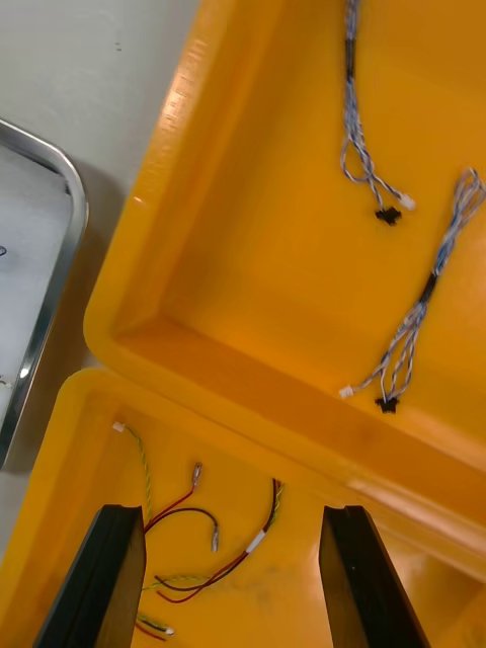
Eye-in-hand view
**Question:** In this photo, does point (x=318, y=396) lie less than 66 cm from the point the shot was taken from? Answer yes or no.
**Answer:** Yes

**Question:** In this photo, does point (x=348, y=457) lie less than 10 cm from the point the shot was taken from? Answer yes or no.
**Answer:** No

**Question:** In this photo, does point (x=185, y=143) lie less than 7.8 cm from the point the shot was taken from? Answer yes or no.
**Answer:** No

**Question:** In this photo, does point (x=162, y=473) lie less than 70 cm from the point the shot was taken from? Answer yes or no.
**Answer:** Yes

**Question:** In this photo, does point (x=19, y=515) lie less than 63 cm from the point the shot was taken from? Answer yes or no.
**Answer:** Yes

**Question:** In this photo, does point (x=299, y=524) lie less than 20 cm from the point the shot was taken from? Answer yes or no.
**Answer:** No

